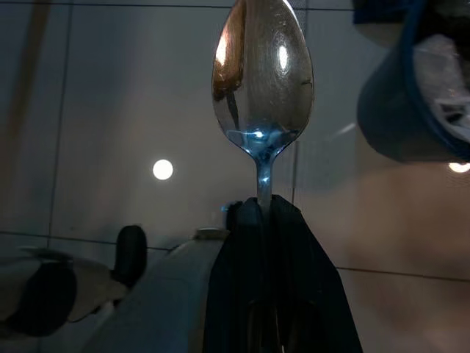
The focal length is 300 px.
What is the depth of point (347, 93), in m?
0.615
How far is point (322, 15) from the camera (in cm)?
62.9
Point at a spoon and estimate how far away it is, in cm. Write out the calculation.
Location: (261, 89)
Edges: (213, 105), (312, 105)
Size in the image = 312 − 213 = 99 px
Real size ≈ 3.9 cm
Depth = focal length × real size ÷ size in the image = 300 × 3.9 ÷ 99 = 11.8 cm
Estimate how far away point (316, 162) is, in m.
0.617
